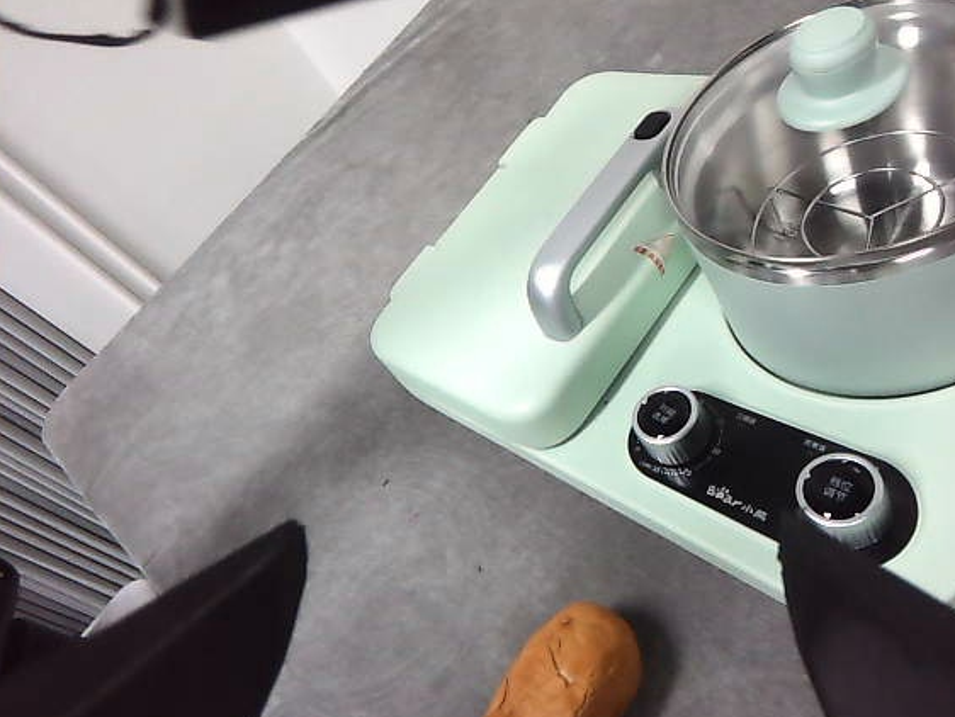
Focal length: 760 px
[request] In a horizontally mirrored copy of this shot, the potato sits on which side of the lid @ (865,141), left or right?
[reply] right
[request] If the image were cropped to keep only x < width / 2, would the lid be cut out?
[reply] yes
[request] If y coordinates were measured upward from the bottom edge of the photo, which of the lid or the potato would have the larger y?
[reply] the lid
